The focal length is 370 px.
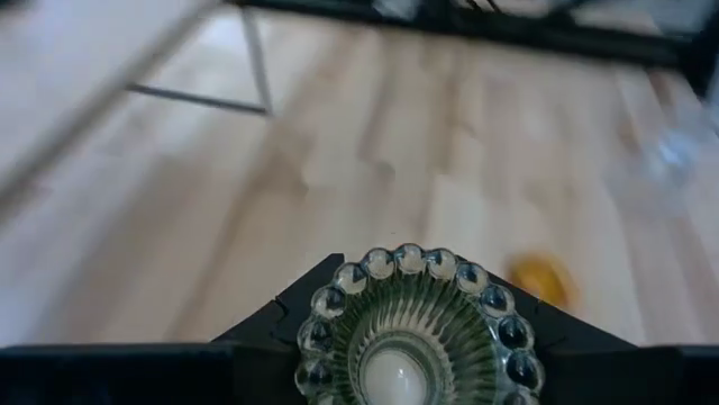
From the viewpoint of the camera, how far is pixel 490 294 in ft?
0.256

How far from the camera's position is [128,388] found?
0.036 m

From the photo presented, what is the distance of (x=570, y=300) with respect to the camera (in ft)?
1.007

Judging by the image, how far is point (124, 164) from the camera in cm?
37.0

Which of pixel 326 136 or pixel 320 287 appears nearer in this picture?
pixel 320 287

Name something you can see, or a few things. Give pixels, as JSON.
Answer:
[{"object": "greenish glass vase", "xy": [407, 336]}]

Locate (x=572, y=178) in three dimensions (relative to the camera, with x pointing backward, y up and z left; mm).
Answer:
(-398, 30, -231)

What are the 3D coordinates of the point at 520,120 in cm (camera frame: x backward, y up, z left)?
(-45.3, 10.6, -19.7)

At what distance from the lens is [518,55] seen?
1.797 feet

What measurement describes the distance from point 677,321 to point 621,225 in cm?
9.7

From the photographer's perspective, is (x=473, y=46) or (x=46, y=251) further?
(x=473, y=46)

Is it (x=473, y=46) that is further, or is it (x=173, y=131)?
(x=473, y=46)

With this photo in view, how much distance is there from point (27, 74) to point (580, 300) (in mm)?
665

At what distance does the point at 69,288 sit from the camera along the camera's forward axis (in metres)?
0.288

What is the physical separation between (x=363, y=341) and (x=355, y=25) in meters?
0.584

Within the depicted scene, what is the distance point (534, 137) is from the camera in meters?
0.435

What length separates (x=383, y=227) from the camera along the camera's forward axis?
343 mm
